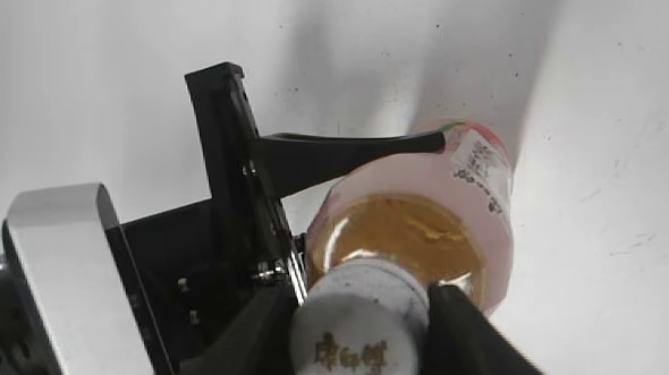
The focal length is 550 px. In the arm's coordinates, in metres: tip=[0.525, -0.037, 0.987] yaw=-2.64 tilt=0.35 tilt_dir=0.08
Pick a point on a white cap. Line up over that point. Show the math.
White cap: pixel (357, 351)
Where the gripper would land: (360, 328)
Error right in the image ~ 0.004 m
Error up in the image ~ 0.003 m
Image right, in the arm's axes = (cos(yaw), sin(yaw)) = (cos(-2.64), sin(-2.64)) = (-0.877, -0.481)
Image up, in the arm's axes = (-sin(yaw), cos(yaw)) = (0.481, -0.877)
Move = error right * image right + error up * image up = 0.004 * (-0.877, -0.481) + 0.003 * (0.481, -0.877) = (-0.002, -0.005) m
Target = tip + move = (0.525, -0.037) + (-0.002, -0.005) = (0.523, -0.042) m
Distance to move = sqrt((-0.002)**2 + (-0.005)**2) = 0.005 m
Already lined up (within 0.02 m)? 0.005 < 0.02, so yes
